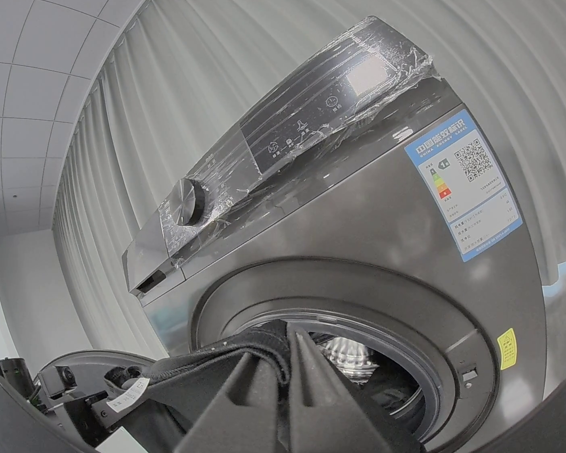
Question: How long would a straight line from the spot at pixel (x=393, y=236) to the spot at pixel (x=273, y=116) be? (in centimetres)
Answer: About 15.7 cm.

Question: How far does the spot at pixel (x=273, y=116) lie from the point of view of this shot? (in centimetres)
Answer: About 18.9 cm.

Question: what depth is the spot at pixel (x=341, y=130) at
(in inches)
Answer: About 6.3 in.

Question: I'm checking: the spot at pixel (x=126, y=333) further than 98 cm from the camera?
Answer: Yes.

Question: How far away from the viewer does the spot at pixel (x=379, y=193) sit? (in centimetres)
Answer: About 16.4 cm.

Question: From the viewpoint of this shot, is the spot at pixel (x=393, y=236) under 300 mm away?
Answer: Yes.

